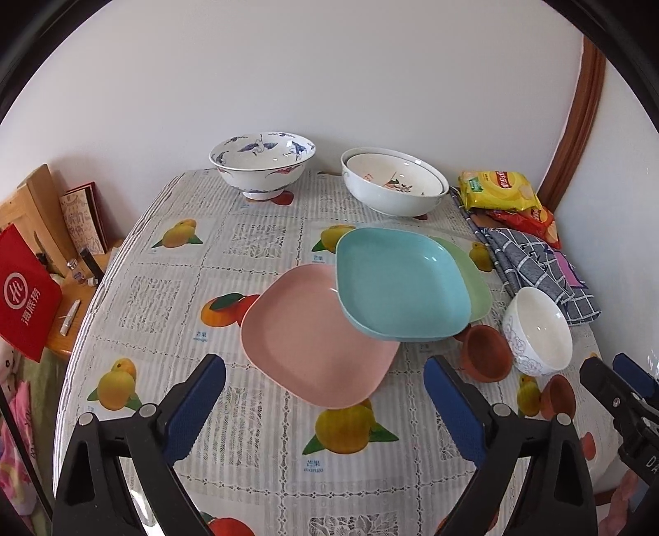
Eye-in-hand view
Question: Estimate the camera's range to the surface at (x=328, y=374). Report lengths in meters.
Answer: The surface at (x=328, y=374) sits about 0.232 meters away.

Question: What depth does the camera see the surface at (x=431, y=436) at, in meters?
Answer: About 0.202 meters from the camera.

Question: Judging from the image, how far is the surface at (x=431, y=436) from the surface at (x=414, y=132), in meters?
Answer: approx 0.542 meters

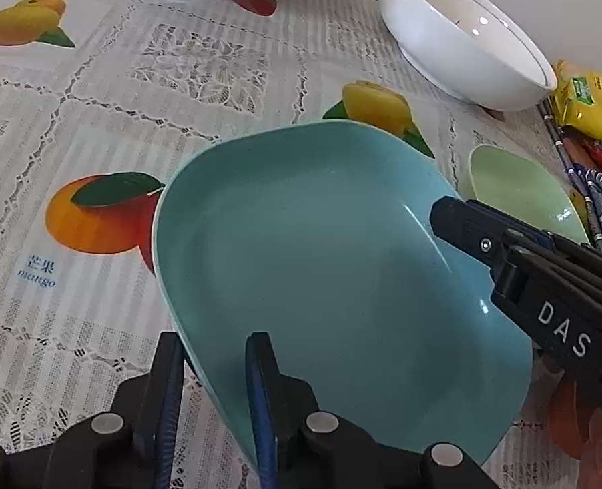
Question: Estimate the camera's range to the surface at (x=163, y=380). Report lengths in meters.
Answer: The surface at (x=163, y=380) sits about 0.087 meters away.

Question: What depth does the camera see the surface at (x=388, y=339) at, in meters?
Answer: About 0.156 meters from the camera.

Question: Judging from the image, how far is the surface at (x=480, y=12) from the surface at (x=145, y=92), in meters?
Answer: approx 0.384 meters

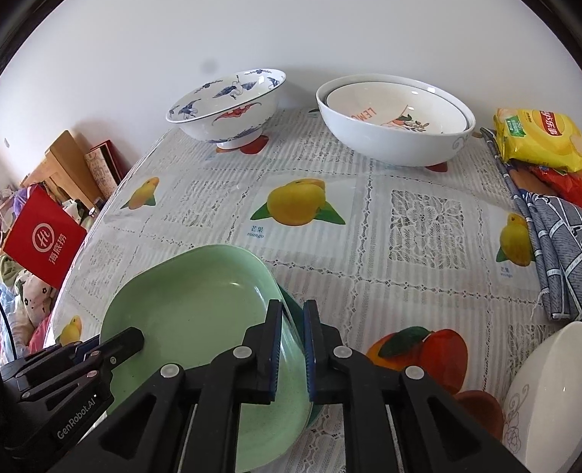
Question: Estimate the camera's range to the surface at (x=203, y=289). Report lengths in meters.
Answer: The surface at (x=203, y=289) sits about 0.164 meters away.

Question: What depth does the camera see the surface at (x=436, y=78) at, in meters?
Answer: About 0.259 meters from the camera.

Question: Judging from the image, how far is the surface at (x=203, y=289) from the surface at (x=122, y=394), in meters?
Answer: approx 0.108 meters

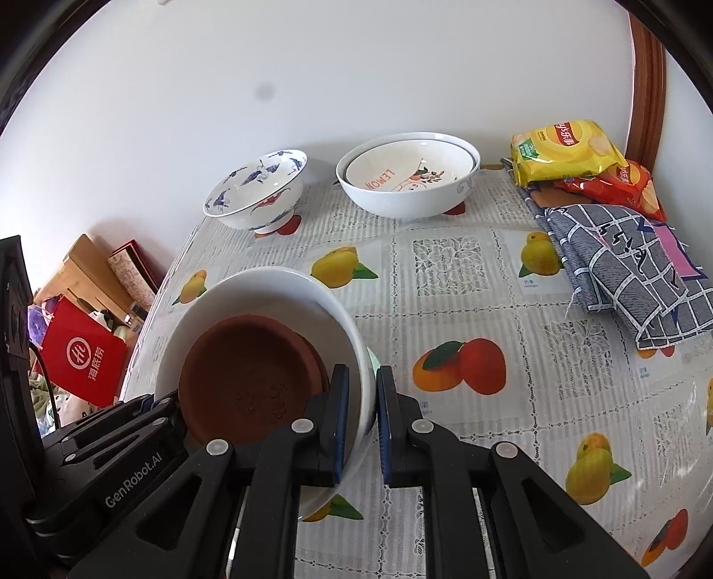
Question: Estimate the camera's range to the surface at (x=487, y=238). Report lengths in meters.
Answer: The surface at (x=487, y=238) sits about 0.298 meters away.

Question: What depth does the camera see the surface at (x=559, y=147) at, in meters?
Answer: About 0.267 meters from the camera.

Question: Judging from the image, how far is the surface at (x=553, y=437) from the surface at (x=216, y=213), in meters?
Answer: approx 0.505 meters

